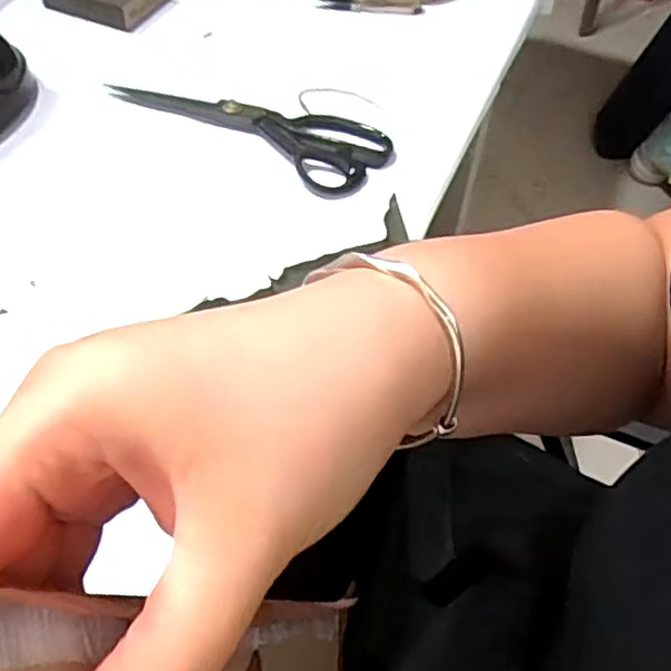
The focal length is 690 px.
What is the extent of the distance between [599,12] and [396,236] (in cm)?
190.0

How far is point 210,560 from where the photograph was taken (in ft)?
0.48

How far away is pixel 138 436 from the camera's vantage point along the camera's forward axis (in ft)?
0.48

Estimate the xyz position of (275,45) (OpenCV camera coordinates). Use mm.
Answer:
(-65, -318, 754)

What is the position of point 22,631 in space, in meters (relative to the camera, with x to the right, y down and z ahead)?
(-0.066, 0.063, 0.146)

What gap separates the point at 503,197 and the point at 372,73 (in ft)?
2.85

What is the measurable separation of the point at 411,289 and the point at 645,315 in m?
0.15

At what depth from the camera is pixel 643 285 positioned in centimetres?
29.5

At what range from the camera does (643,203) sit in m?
1.68

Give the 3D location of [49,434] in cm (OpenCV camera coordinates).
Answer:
(-6.0, 2.1, 14.5)

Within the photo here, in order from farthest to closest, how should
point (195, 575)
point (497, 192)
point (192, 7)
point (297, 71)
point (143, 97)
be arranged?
point (497, 192)
point (297, 71)
point (192, 7)
point (143, 97)
point (195, 575)

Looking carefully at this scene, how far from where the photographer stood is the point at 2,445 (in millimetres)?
145

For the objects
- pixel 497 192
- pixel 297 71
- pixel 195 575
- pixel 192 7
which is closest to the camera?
pixel 195 575

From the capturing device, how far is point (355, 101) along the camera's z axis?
0.86 metres

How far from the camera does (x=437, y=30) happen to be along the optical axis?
2.406 ft

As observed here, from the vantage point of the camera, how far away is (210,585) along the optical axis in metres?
0.15

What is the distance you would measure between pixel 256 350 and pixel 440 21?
0.66 metres

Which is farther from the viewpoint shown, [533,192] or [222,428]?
[533,192]

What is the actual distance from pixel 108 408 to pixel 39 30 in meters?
0.69

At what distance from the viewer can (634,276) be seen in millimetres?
295

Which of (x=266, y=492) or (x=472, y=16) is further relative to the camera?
(x=472, y=16)

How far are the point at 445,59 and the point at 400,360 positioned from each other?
2.267 feet

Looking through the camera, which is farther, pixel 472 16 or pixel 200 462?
pixel 472 16
